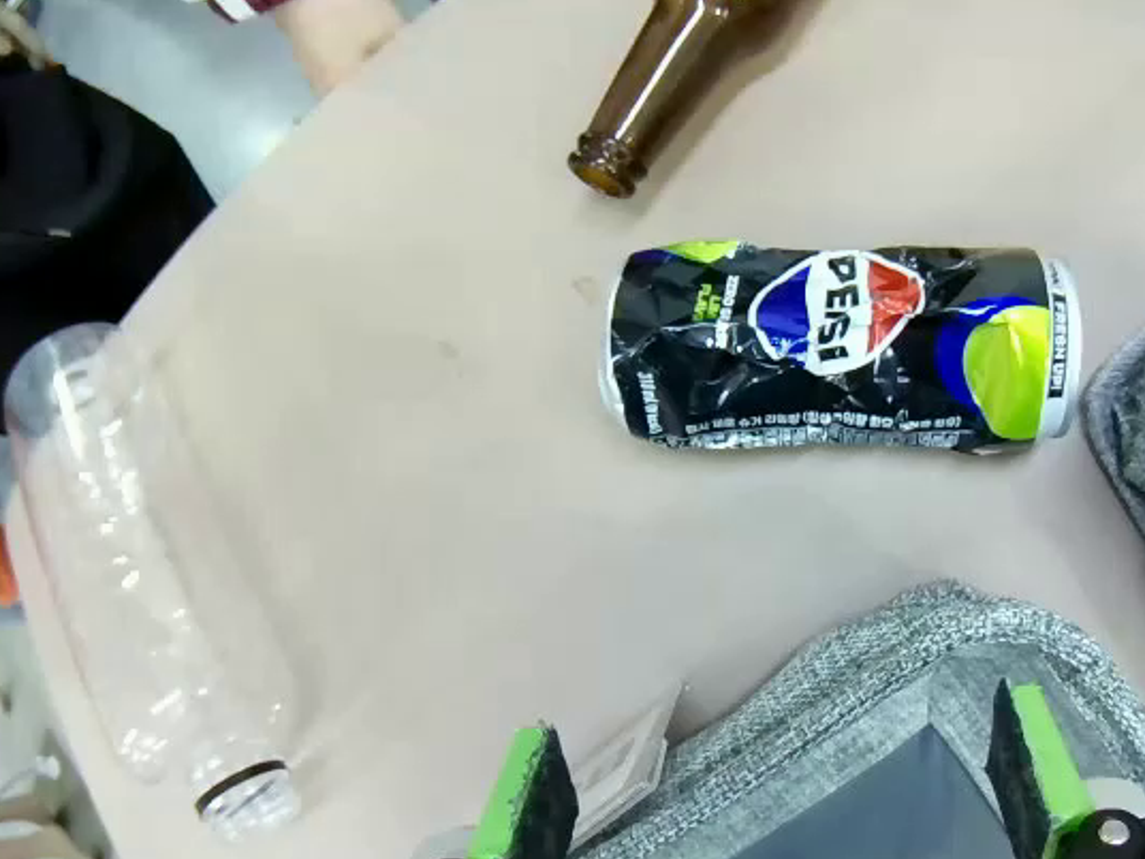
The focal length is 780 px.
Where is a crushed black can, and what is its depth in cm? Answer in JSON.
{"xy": [742, 347], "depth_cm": 20.2}
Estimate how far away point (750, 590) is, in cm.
24.3
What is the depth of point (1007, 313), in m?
0.179
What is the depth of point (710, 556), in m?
0.248
